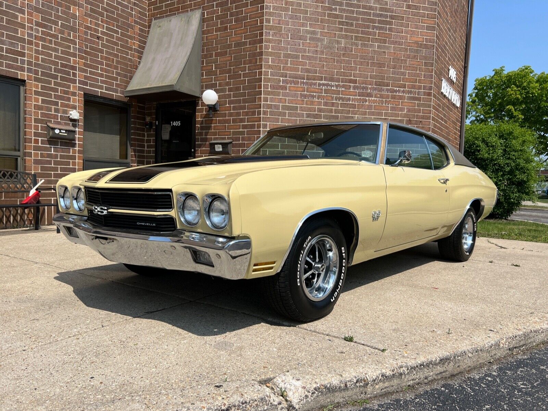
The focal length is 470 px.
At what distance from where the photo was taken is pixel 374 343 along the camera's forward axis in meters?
2.86

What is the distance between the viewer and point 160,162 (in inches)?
410

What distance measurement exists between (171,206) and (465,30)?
1208cm

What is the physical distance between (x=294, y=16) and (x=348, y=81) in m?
1.67

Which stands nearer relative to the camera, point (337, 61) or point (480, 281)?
point (480, 281)

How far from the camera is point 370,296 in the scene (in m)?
3.98

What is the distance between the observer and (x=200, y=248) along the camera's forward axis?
2.71m

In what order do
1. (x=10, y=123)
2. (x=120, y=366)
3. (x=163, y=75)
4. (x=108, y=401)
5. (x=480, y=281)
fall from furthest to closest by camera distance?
(x=163, y=75) > (x=10, y=123) > (x=480, y=281) > (x=120, y=366) > (x=108, y=401)

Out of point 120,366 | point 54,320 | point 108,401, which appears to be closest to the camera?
point 108,401

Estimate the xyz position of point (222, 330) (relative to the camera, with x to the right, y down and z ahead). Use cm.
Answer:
(-34, 82, 306)

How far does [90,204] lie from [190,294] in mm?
1090

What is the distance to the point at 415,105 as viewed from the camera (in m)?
9.69

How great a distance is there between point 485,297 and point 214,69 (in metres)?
7.44

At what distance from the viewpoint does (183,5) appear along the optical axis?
10.1 m

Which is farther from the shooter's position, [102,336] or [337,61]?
[337,61]

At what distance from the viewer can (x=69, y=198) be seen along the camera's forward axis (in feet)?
12.3

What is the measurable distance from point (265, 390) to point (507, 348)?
175cm

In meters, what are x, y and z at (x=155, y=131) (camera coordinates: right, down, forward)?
(-2.67, -1.67, 10.51)

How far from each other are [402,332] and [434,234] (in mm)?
1958

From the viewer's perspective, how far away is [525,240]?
803 cm

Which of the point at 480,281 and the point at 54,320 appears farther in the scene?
the point at 480,281

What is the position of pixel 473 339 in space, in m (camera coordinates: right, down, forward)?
(1.26, 0.85, 2.94)

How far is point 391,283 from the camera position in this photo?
4457 mm
